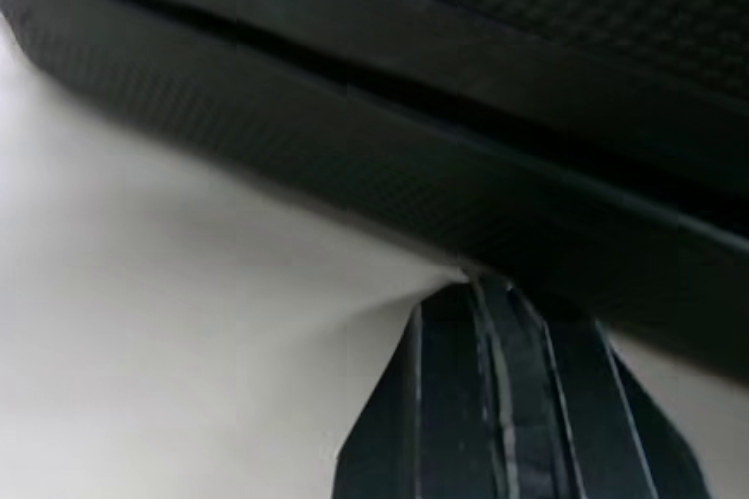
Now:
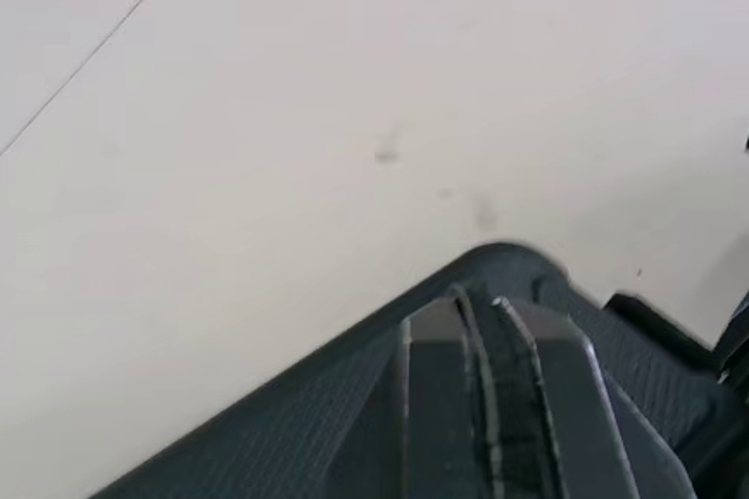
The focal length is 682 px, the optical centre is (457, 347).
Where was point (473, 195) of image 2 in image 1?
out of view
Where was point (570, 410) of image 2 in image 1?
on the gripper
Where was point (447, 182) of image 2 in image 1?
out of view
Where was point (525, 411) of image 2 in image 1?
on the gripper
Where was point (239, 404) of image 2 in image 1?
out of view
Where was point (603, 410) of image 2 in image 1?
on the gripper
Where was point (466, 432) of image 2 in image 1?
on the gripper
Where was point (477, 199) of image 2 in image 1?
out of view
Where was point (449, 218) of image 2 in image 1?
out of view
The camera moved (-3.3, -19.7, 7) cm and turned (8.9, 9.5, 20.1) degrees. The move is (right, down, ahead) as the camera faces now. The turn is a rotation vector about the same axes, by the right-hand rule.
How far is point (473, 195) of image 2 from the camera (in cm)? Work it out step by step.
Match in image 1: out of view, so can't triangulate
Depth by eye ~ 26.0 cm
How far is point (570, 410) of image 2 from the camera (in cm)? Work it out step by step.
Match in image 1: it moves with the camera, so can't triangulate
Depth by eye ~ 6.5 cm
